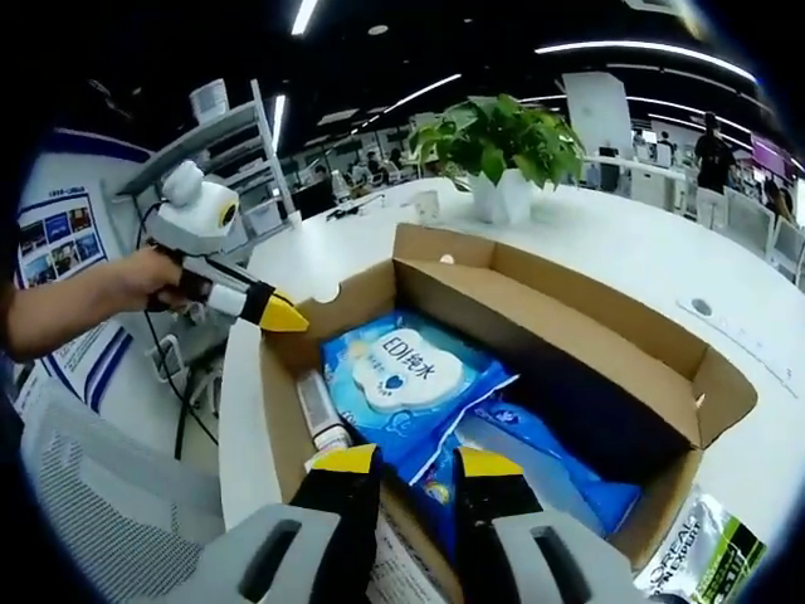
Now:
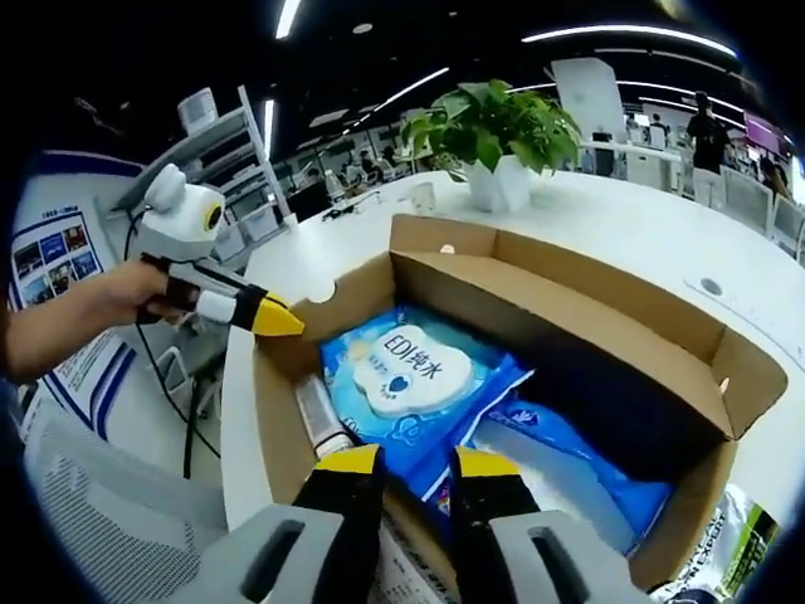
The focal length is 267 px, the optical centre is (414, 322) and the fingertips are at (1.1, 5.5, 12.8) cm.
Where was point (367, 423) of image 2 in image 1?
[364, 416]
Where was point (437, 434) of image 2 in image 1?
[426, 428]
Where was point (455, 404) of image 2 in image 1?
[445, 403]
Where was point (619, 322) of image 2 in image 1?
[605, 337]
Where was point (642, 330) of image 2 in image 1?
[626, 345]
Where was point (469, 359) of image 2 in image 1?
[460, 362]
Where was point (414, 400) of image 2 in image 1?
[408, 398]
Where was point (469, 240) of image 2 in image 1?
[468, 252]
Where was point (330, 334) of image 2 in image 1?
[332, 332]
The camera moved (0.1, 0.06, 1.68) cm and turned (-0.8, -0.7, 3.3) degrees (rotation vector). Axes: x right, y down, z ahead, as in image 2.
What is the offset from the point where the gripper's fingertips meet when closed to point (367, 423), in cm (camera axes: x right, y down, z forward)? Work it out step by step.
Same point in image 1: (364, 416)
Lens distortion: small
Corrected for the turn = (364, 416) rotated by (0.8, 0.7, -3.3) degrees = (373, 414)
Shift in y = 414 - 423 = -9 px, too small to triangulate
Estimated depth ≈ 16.6 cm
Right of the camera ≈ -3.1 cm
Down from the camera ≈ 6.7 cm
From the fingertips = (right, down, depth) - fingertips = (-3.1, 6.7, 16.6) - (1.1, 5.5, 12.8) = (-4.2, 1.2, 3.8) cm
Is that point where the fingertips would close? no
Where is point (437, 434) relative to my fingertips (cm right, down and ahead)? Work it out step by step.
Same point in image 1: (426, 428)
Lens distortion: small
Corrected for the turn = (426, 428) rotated by (0.8, 0.7, -3.3) degrees = (435, 423)
Shift in y = 423 - 434 = -11 px
Pixels from centre = 423 - 322 = 101 px
Depth = (focal length × move down - pixels from centre × move ahead) / shift = (267 × 0.06 - 101 × 1.68) / (-11) = (16.02 - 169.68) / (-11) = -153.66 / (-11) = 14.0 cm
Right of the camera ≈ 1.3 cm
Down from the camera ≈ 6.3 cm
From the fingertips = (right, down, depth) - fingertips = (1.3, 6.3, 14.0) - (1.1, 5.5, 12.8) = (0.2, 0.8, 1.2) cm
Is that point where the fingertips would close? maybe
